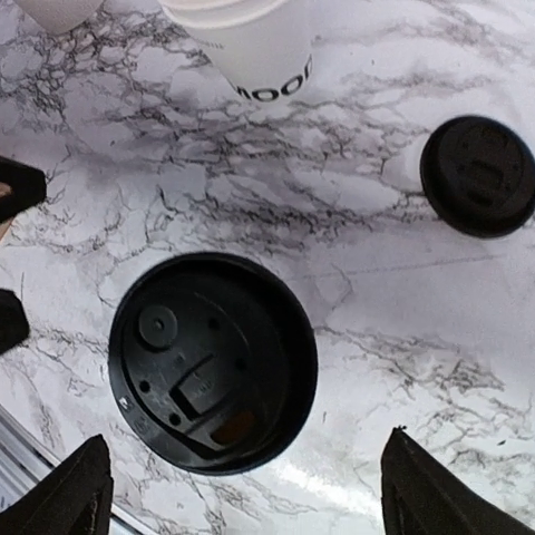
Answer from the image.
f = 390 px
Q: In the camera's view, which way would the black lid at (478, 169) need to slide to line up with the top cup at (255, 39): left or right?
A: Left
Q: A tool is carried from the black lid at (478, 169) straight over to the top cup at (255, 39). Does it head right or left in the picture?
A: Left
